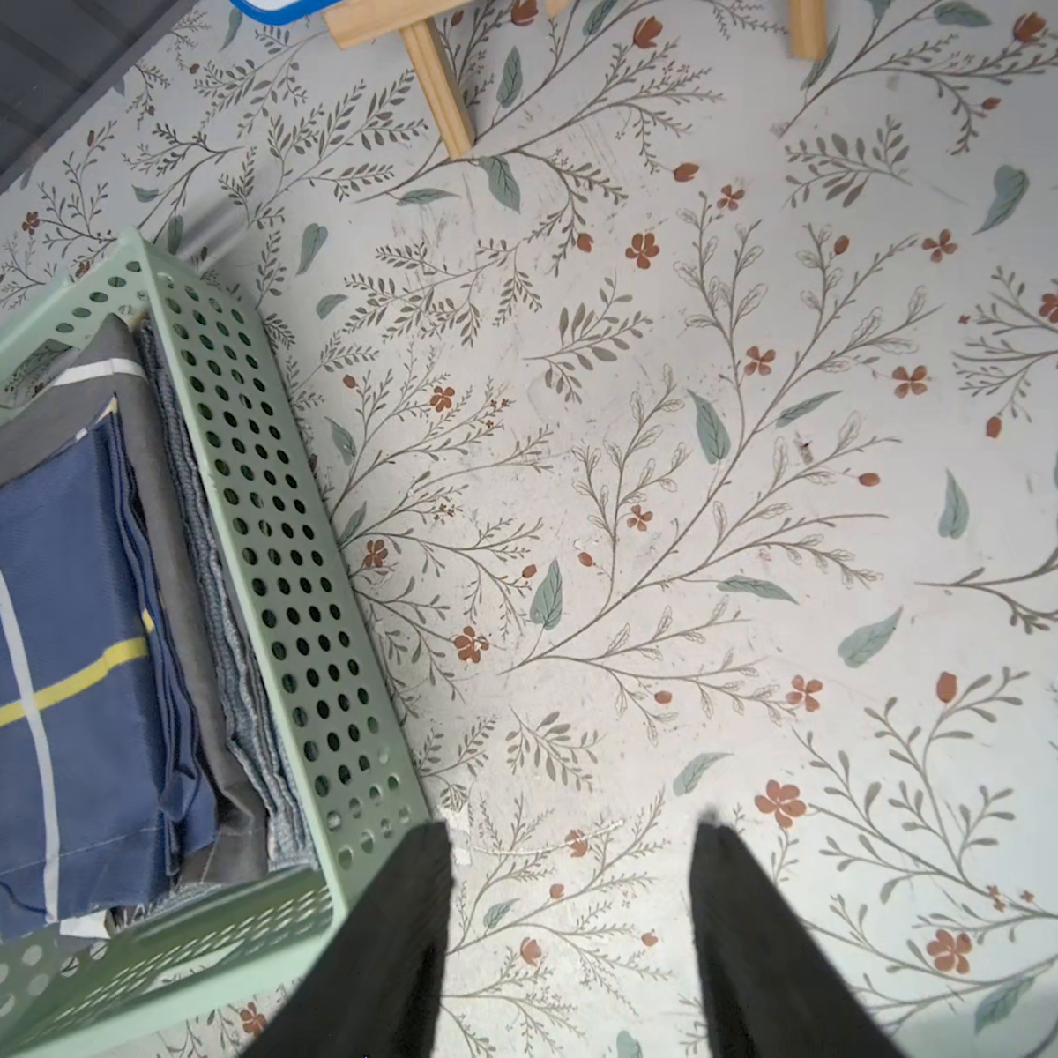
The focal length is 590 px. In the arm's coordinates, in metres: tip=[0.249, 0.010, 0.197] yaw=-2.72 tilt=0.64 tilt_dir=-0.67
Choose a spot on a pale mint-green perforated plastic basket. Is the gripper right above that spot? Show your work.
Pale mint-green perforated plastic basket: pixel (47, 997)
Going straight down, the gripper lands at: (717, 678)
Offset right in the picture ≈ -0.355 m
Offset up in the picture ≈ -0.174 m
Picture right, in the arm's axes = (cos(yaw), sin(yaw)) = (cos(-2.72), sin(-2.72)) = (-0.912, -0.409)
Picture up, in the arm's axes = (-sin(yaw), cos(yaw)) = (0.409, -0.912)
Move = offset right · picture right + offset up · picture up = -0.355 · (-0.912, -0.409) + (-0.174) · (0.409, -0.912) = (0.253, 0.304) m
New position = tip + move = (0.249, 0.010) + (0.253, 0.304) = (0.502, 0.314) m
Distance to move = √(0.253² + 0.304²) = 0.396 m
Lined up (within 0.02 m)? 0.396 ≥ 0.02, so no
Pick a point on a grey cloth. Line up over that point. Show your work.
Grey cloth: pixel (234, 663)
Going straight down, the gripper lands at: (717, 678)
Offset right in the picture ≈ -0.223 m
Offset up in the picture ≈ 0.002 m
Picture right, in the arm's axes = (cos(yaw), sin(yaw)) = (cos(-2.72), sin(-2.72)) = (-0.912, -0.409)
Picture up, in the arm's axes = (-sin(yaw), cos(yaw)) = (0.409, -0.912)
Move = offset right · picture right + offset up · picture up = -0.223 · (-0.912, -0.409) + 0.002 · (0.409, -0.912) = (0.204, 0.089) m
New position = tip + move = (0.249, 0.010) + (0.204, 0.089) = (0.453, 0.099) m
Distance to move = √(0.204² + 0.089²) = 0.223 m
Lined up already (within 0.02 m)? 0.223 ≥ 0.02, so no
